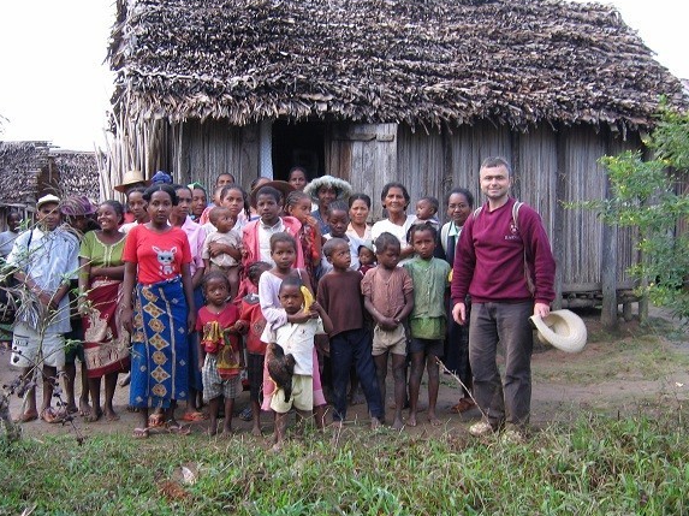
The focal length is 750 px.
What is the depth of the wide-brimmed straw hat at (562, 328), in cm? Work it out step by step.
Edges: (534, 326), (586, 327)
Physical size: about 31.5 cm
Apparent size = sqrt((586 - 534)^2 + (327 - 326)^2) = 52 px
Depth = focal length * physical size / apparent size = 750 * 31.5 / 52 = 454.3 cm
